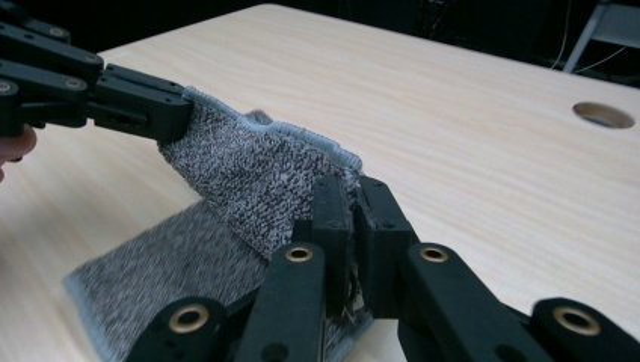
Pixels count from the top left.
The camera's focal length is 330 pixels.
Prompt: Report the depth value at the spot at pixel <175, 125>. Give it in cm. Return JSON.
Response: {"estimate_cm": 16.0}

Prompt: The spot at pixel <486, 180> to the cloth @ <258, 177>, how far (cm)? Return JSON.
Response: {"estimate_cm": 20.0}

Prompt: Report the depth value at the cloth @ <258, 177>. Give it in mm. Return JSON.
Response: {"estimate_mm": 113}

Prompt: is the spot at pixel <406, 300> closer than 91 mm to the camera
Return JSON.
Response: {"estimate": true}

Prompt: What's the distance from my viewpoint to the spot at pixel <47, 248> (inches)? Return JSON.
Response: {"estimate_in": 8.0}

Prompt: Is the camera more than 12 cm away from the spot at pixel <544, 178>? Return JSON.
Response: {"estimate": true}

